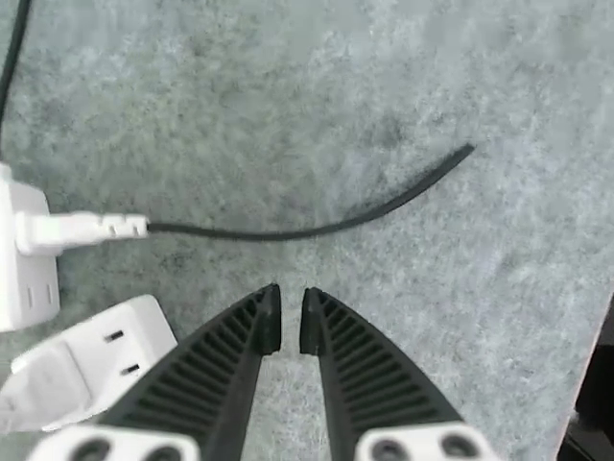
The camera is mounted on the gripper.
How much distance separates the camera from the plug seen at column 77, row 229? Reply in plain English.
Maybe 145 mm.
How much distance separates the camera from the spare white socket seen at column 92, row 355? Reply in plain English.
Maybe 141 mm.
How much distance separates the camera from pixel column 214, row 27? Reply in plain English.
Maybe 167 mm.
How much distance separates the camera from pixel column 139, row 418? Reply in plain English.
Maybe 77 mm.
How much distance separates the camera from pixel column 295, row 437? Reply in plain English.
Maybe 163 mm.
